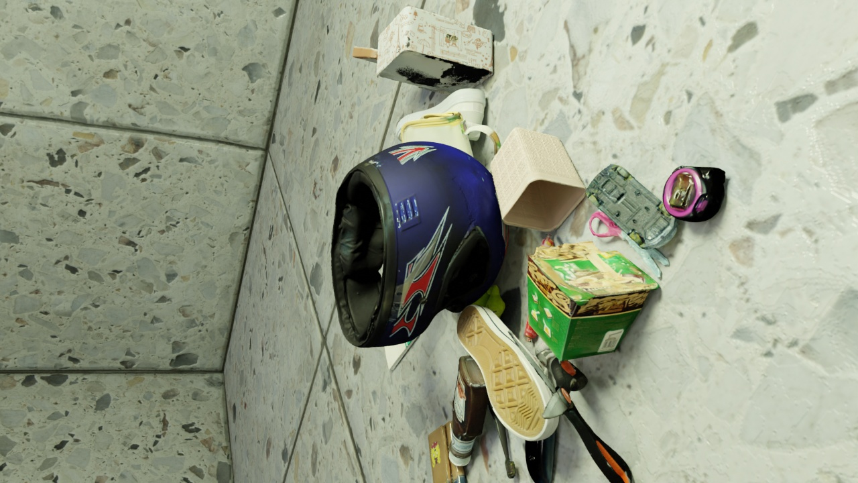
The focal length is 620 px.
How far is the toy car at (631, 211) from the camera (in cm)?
69.6
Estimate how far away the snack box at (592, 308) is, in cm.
72.1
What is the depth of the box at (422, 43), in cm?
112.3
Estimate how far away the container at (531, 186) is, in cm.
84.1
